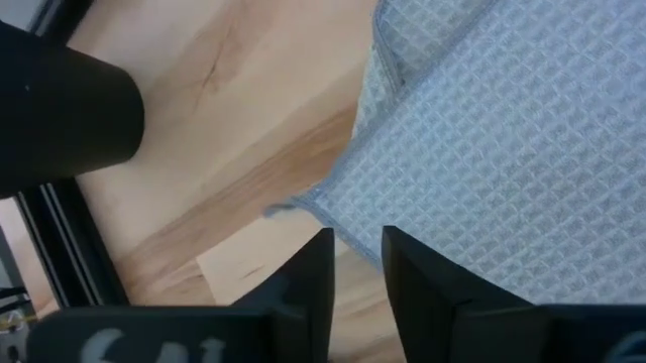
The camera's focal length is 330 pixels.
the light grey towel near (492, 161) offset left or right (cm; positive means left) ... -7
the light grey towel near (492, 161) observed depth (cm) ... 15
